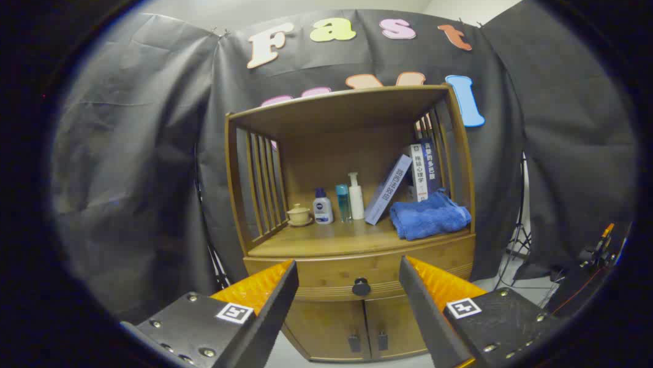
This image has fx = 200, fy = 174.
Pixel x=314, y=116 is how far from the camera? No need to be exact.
about 0.54 m
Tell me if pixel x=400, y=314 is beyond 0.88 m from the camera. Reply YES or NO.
NO
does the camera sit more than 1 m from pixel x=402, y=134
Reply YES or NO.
NO
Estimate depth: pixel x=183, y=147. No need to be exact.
about 0.67 m
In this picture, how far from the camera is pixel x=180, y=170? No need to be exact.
about 0.66 m
